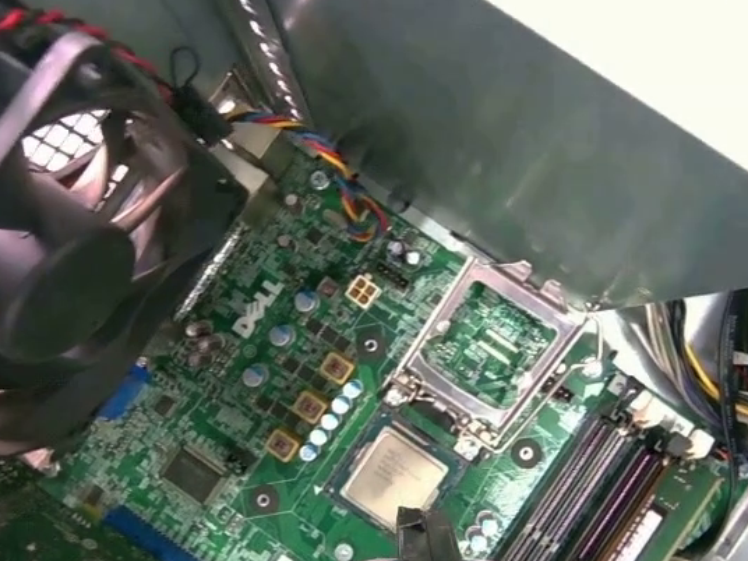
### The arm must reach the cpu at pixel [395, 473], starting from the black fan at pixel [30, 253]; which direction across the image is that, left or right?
right

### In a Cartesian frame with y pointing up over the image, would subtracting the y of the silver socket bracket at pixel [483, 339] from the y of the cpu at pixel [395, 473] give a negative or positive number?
negative

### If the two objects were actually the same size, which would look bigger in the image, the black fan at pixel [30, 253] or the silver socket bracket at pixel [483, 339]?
the black fan

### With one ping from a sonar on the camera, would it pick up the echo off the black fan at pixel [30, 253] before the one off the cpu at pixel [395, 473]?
yes

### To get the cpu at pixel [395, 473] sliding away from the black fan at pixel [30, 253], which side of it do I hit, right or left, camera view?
left

